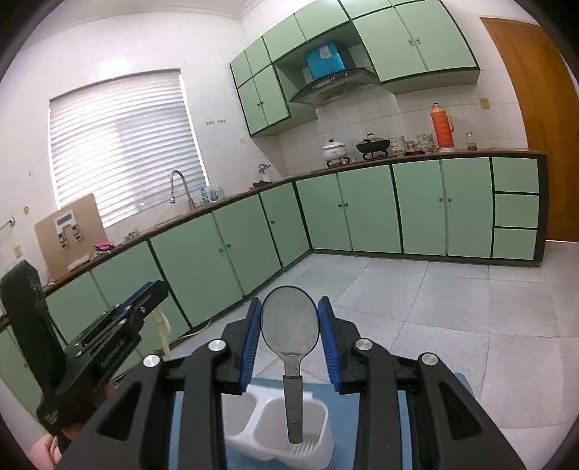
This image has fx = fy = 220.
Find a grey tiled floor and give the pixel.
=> column 470, row 307
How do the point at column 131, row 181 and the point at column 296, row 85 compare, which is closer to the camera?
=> the point at column 131, row 181
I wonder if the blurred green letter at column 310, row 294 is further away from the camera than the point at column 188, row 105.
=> no blurred green letter in view
